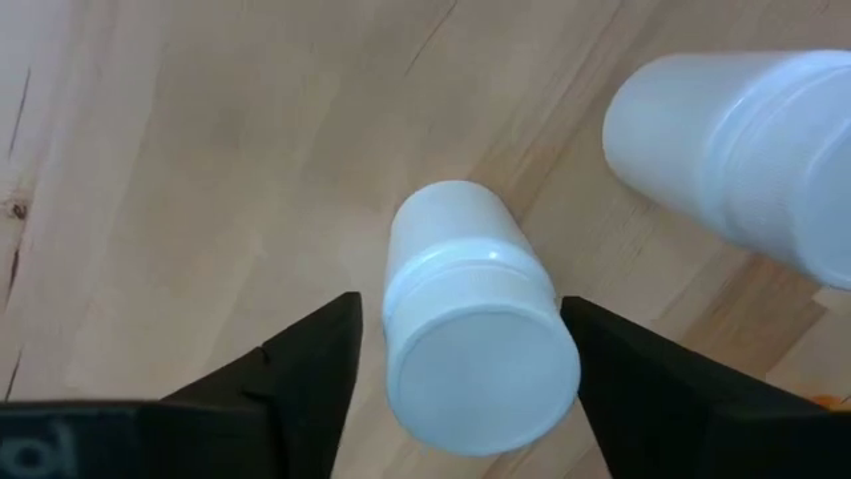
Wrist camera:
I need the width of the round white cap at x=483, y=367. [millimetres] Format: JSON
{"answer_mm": 33}

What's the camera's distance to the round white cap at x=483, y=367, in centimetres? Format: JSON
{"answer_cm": 7.4}

